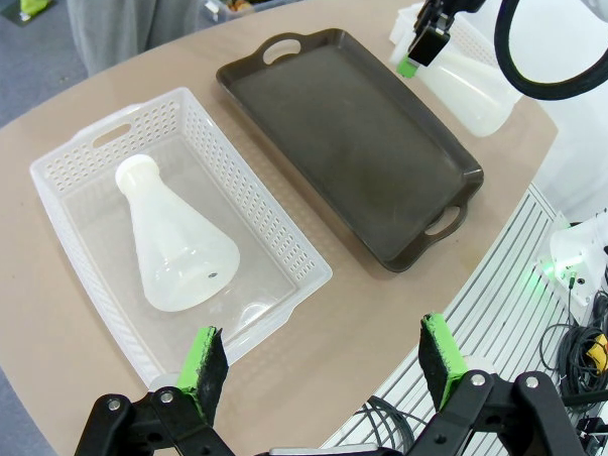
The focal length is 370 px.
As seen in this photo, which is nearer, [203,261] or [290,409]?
[203,261]

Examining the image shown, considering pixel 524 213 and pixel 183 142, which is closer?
pixel 183 142

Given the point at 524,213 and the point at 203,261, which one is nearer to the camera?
the point at 203,261

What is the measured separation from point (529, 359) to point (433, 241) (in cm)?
44.8

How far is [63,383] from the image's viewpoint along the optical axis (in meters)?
0.312

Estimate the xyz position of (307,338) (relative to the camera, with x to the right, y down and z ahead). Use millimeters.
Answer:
(3, 128, 412)

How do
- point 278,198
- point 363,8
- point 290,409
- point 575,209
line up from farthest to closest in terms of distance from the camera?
point 575,209
point 363,8
point 278,198
point 290,409

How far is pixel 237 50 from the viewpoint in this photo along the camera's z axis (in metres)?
0.553

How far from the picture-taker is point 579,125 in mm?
1165

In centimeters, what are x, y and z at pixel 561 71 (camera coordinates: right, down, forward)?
(102.0, -62.3, 109.8)

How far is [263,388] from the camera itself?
0.377 m

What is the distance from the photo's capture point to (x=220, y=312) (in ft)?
1.298

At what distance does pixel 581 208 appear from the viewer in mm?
1335

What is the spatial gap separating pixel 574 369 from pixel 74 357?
37.48 inches

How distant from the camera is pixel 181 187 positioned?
0.437m

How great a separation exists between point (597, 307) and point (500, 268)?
1.395 feet

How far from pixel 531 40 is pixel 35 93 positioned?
2248 millimetres

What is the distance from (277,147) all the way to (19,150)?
36.8cm

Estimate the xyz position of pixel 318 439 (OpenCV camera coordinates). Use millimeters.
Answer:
(16, 241, 369)

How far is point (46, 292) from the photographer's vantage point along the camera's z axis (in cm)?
34.3

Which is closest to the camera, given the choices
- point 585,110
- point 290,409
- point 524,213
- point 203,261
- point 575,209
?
point 203,261

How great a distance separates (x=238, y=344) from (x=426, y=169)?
15.93 inches

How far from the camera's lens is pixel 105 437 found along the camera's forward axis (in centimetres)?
7.4
